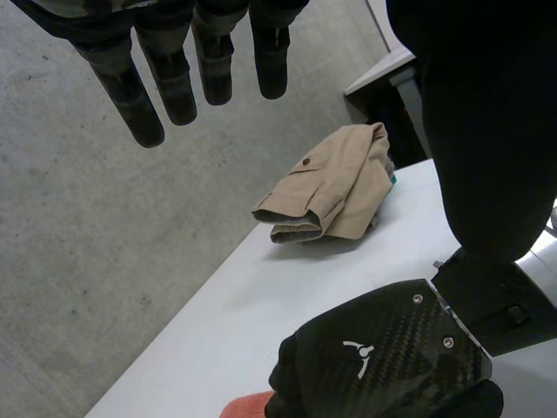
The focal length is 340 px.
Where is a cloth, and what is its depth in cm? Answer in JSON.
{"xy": [332, 195], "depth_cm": 54.2}
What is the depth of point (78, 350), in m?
0.613
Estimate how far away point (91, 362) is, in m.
0.624
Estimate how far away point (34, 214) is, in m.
0.614
